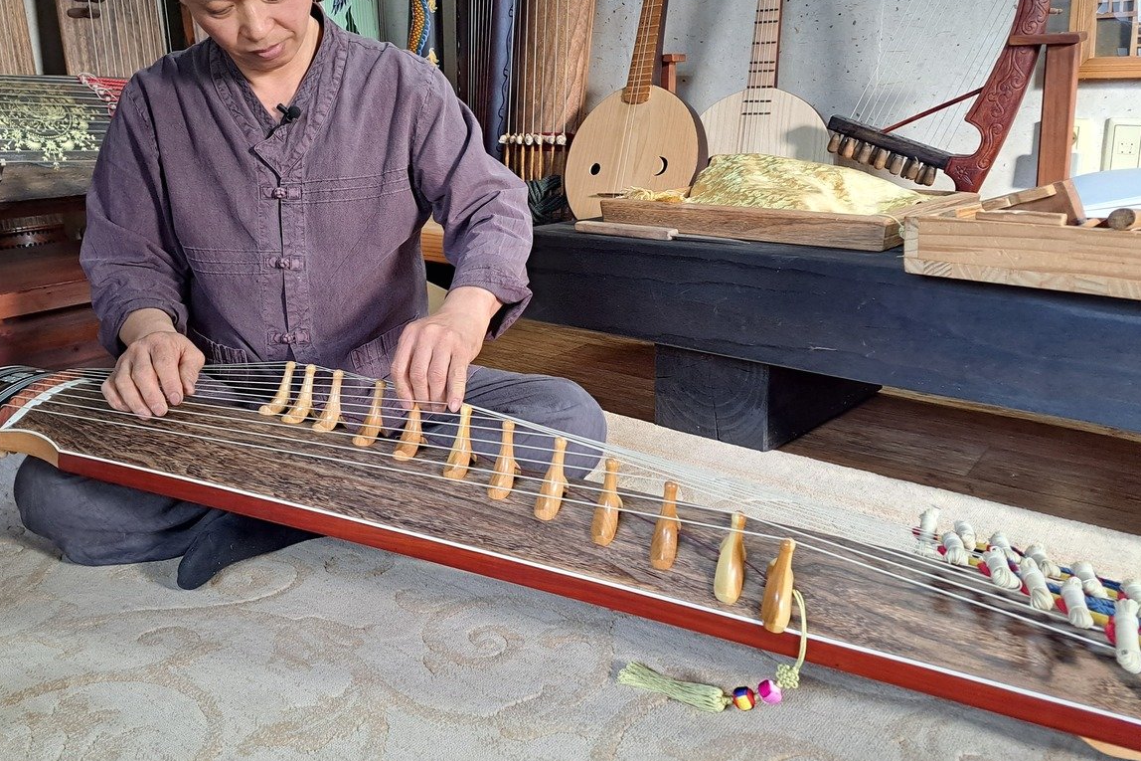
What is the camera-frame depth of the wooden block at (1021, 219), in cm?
133.0
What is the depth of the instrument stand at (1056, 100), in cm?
190.1
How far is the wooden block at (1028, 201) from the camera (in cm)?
142.4
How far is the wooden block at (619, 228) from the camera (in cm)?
179.0
